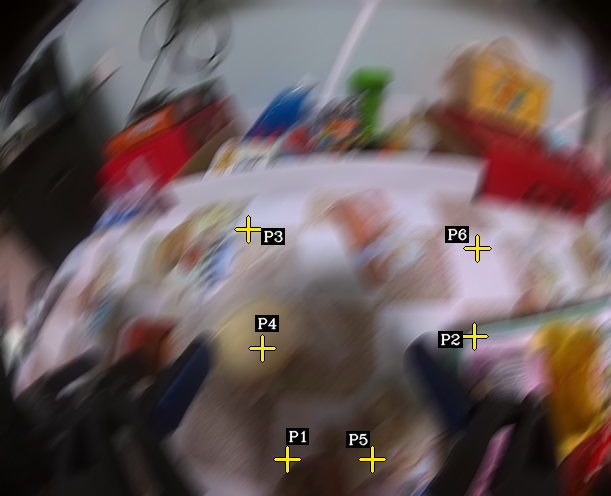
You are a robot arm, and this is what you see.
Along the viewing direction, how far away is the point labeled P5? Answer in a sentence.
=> Seen from the camera, the point labeled P5 lies at a depth of 0.099 m.
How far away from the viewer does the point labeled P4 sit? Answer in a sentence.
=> Relative to the camera, the point labeled P4 sits at a depth of 0.122 m.
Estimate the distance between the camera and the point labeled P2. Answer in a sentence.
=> Seen from the camera, the point labeled P2 lies at a depth of 0.109 m.
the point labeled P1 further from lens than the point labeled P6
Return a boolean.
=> false
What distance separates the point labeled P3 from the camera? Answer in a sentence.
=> The camera sees the point labeled P3 at a depth of 0.208 m.
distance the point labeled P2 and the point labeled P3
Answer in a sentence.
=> The straight-line distance between the point labeled P2 and the point labeled P3 is 0.197 m.
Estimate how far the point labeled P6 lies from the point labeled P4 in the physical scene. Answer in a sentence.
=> A straight line from the point labeled P4 to the point labeled P6 would be 0.189 m long.
